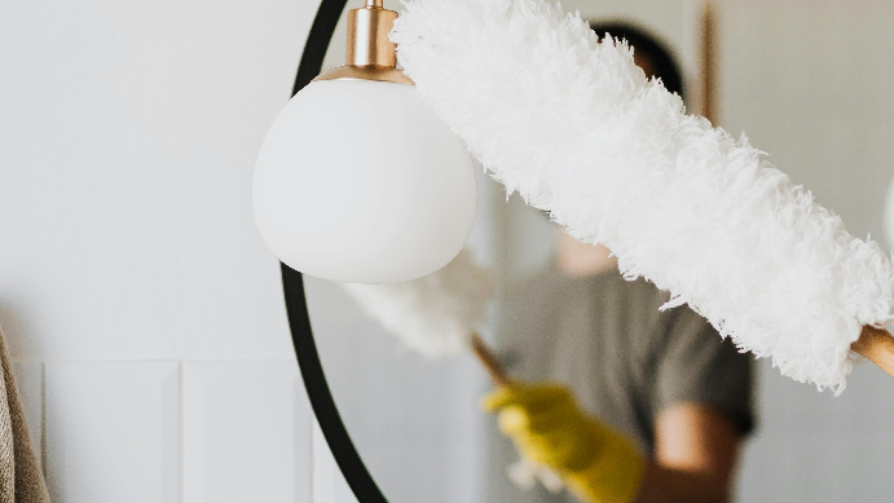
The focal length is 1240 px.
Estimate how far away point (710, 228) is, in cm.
79.4
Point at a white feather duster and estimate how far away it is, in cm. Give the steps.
Location: (643, 173)
Opposite edges: (410, 1), (857, 331)
Size in pixels = √((857 − 410)² + (331 − 1)²) = 556 px
Real size ≈ 35.5 cm
Depth = focal length × real size / size in pixels = 1240 × 35.5 / 556 = 79.2 cm
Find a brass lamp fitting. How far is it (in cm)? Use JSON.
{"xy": [371, 16], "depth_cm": 78.6}
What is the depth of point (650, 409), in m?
1.141
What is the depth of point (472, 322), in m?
1.114
